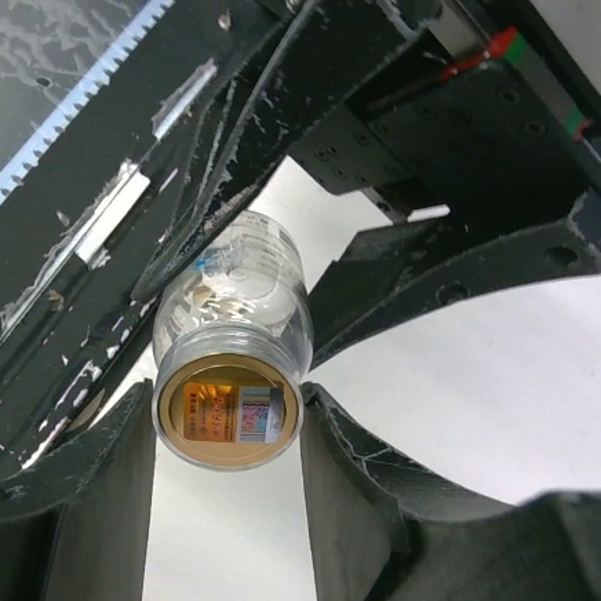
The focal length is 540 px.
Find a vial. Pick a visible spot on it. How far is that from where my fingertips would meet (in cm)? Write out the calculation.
Where the fingertips would meet: at (230, 393), depth: about 14.9 cm
Vial: at (232, 343), depth: about 13.1 cm
Ahead = object depth - fingertip depth = 13.1 - 14.9 = -1.8 cm
Right of the fingertips: about 0.1 cm
Down from the fingertips: about -1.4 cm
Distance = sqrt(ahead^2 + right^2 + down^2) = sqrt((-1.8)^2 + 0.1^2 + (-1.4)^2) = 2.3 cm
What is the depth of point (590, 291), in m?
0.389
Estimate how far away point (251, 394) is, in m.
0.133
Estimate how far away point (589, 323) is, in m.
0.385
